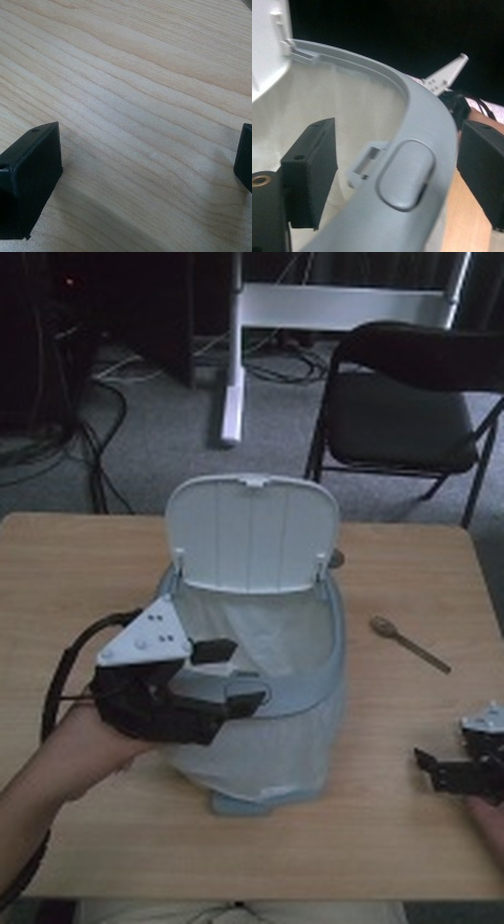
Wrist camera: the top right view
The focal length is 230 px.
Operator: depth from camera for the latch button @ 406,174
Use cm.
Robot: 11.1 cm
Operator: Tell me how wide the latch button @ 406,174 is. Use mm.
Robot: 19 mm
